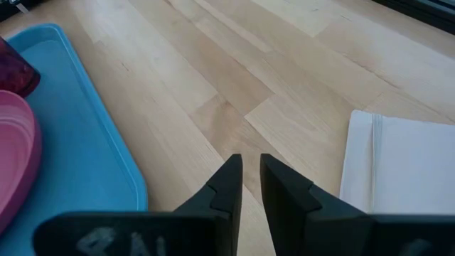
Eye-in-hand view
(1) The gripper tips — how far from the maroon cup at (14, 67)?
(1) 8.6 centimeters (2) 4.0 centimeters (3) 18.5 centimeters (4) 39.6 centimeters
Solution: (4) 39.6 centimeters
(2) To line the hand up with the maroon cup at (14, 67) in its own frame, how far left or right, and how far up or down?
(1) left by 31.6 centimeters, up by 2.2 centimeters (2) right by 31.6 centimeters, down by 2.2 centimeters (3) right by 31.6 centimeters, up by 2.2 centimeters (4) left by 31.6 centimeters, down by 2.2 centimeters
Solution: (1) left by 31.6 centimeters, up by 2.2 centimeters
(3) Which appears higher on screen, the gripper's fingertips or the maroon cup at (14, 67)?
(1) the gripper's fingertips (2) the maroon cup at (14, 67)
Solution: (2) the maroon cup at (14, 67)
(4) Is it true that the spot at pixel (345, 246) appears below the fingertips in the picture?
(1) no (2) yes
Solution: (2) yes
